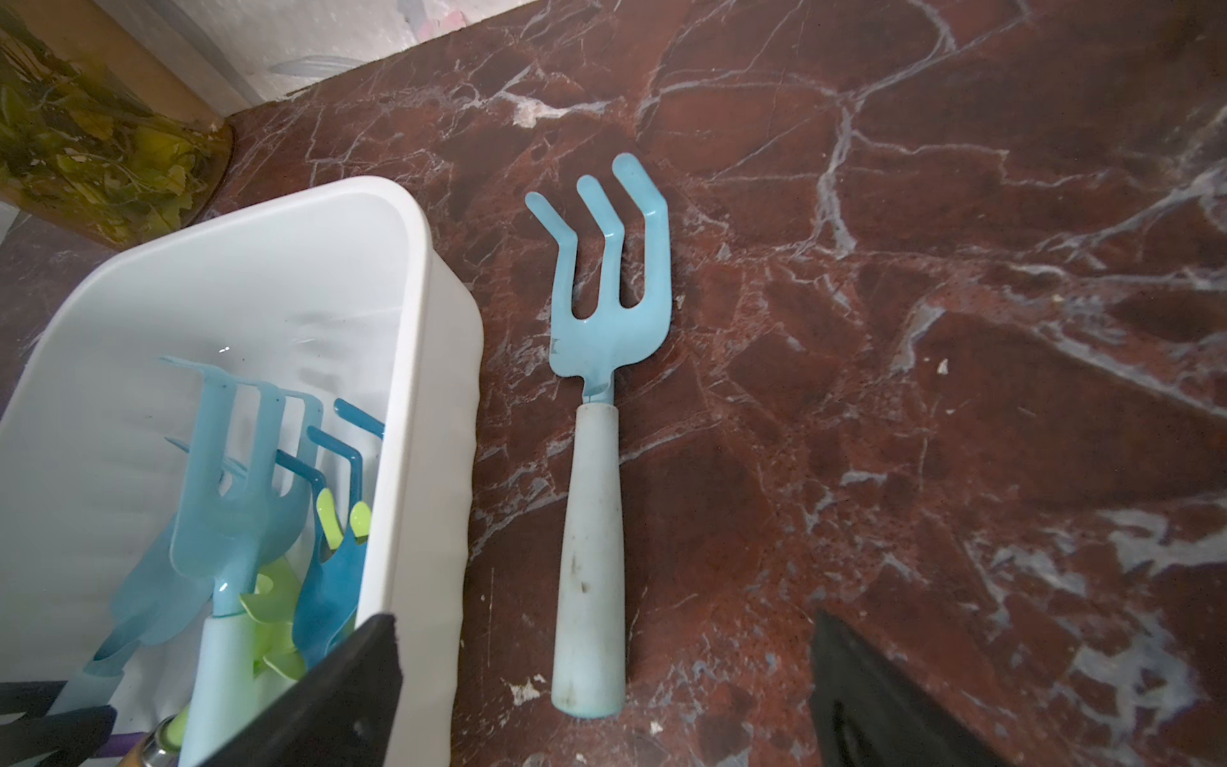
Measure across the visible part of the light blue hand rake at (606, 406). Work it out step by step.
Physical span ≈ 20.0 cm
Opposite edges: (595, 180), (622, 705)
Apparent span = √((622 - 595)² + (705 - 180)²) = 526 px
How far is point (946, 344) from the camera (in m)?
0.161
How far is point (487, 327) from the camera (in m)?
0.231
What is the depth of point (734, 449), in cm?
17.3
